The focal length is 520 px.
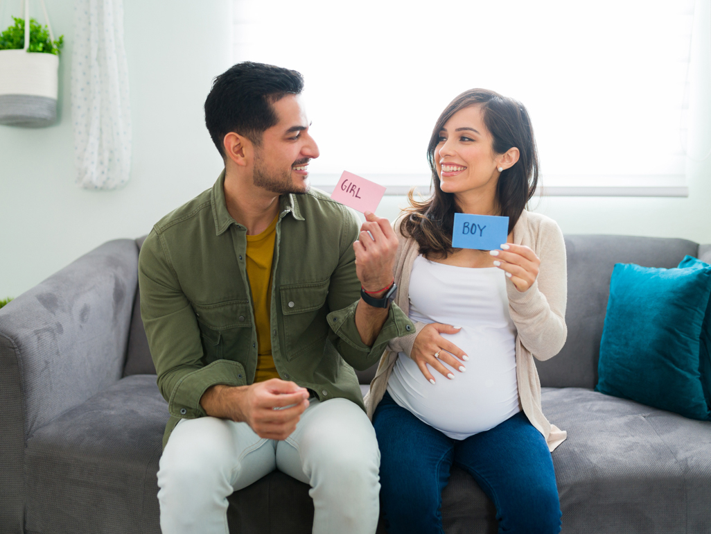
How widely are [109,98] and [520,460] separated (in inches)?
77.9

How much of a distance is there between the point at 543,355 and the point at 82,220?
78.0 inches

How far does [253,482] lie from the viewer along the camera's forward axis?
1.20 m

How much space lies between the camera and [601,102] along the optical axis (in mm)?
2092

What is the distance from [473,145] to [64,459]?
134 centimetres

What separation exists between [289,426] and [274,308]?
36cm

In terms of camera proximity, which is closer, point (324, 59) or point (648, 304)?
point (648, 304)

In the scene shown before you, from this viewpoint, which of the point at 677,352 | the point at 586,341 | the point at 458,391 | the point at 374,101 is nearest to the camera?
the point at 458,391

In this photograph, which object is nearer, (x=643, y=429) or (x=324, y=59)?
(x=643, y=429)

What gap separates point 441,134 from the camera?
4.66 ft

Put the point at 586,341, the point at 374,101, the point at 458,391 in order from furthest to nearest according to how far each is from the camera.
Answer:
the point at 374,101, the point at 586,341, the point at 458,391

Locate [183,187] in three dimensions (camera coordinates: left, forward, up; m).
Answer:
(0.74, 2.21, 0.34)

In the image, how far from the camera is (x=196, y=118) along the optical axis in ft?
7.14

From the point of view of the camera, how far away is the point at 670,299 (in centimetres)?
155

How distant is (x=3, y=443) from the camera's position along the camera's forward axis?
4.49ft

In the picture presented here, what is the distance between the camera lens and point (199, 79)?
7.06 feet

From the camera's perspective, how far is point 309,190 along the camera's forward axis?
1.42 m

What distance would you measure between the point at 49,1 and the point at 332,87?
48.8 inches

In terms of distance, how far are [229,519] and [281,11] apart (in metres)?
1.88

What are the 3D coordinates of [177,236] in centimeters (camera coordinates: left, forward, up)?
(45, 129, 8)

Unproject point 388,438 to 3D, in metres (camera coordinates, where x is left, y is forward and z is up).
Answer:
(-0.08, 1.21, -0.40)

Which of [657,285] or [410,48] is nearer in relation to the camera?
[657,285]

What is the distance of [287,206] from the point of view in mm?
1337
